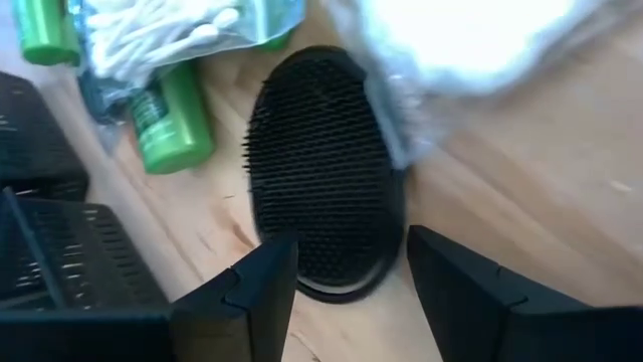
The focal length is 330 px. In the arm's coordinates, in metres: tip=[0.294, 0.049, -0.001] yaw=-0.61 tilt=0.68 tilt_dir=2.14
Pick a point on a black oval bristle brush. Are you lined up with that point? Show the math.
Black oval bristle brush: pixel (322, 171)
Spot straight below the gripper: (366, 233)
Offset right in the picture ≈ -0.018 m
Offset up in the picture ≈ 0.021 m
Picture right, in the arm's axes = (cos(yaw), sin(yaw)) = (cos(-0.61), sin(-0.61)) = (0.820, -0.573)
Picture up, in the arm's axes = (-sin(yaw), cos(yaw)) = (0.573, 0.820)
Move = offset right · picture right + offset up · picture up = -0.018 · (0.820, -0.573) + 0.021 · (0.573, 0.820) = (-0.003, 0.028) m
Target = tip + move = (0.294, 0.049) + (-0.003, 0.028) = (0.291, 0.077) m
Distance to move = √((-0.003)² + 0.028²) = 0.028 m
Lined up (within 0.02 m)? 0.028 ≥ 0.02, so no
